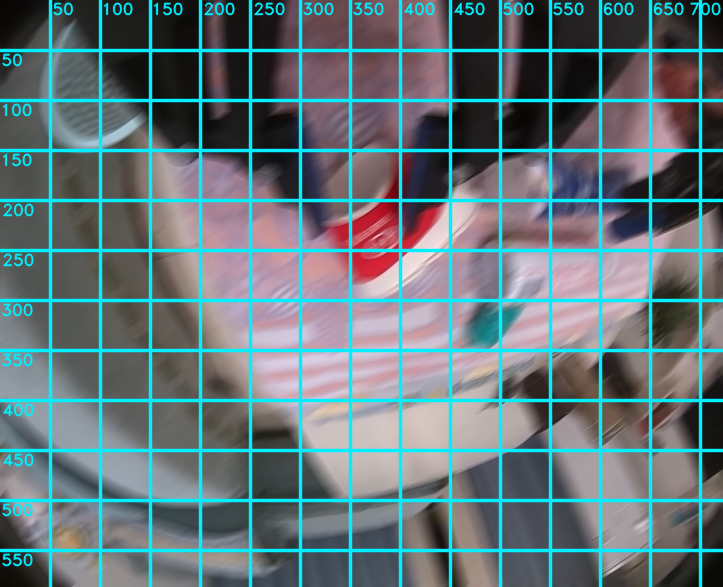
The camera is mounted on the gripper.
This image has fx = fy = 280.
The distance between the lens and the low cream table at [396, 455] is 48.6 centimeters.
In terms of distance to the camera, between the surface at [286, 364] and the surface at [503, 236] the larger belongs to the surface at [286, 364].
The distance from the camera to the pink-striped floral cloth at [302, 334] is 21.2 centimeters.
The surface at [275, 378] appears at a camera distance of 24.4 centimeters.
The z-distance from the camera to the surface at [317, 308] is 19.9 centimeters.
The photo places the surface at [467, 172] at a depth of 7.5 centimeters.
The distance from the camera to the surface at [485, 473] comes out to 165.4 centimeters.
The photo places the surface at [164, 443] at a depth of 39.5 centimeters.
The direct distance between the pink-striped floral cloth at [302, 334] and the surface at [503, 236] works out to 17.8 centimeters.
